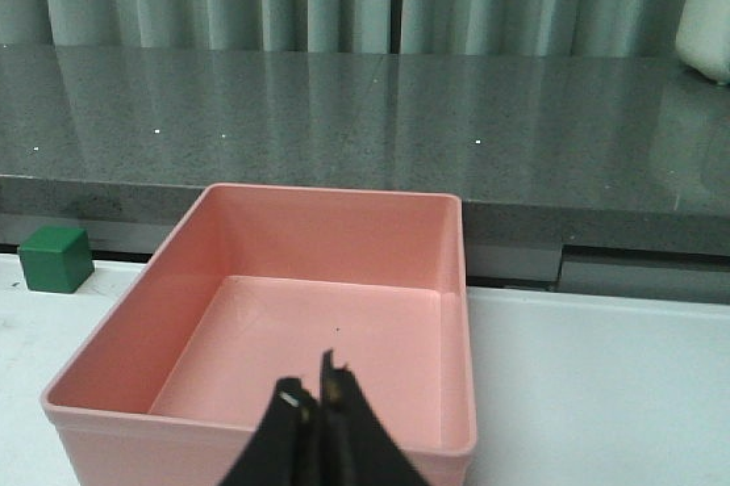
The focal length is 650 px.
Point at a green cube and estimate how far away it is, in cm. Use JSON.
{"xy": [55, 259], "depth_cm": 62.9}
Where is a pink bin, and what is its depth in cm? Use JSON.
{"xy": [272, 276], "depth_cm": 65.3}
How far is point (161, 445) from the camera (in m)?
0.354
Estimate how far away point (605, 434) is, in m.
0.468
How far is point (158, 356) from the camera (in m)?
0.502
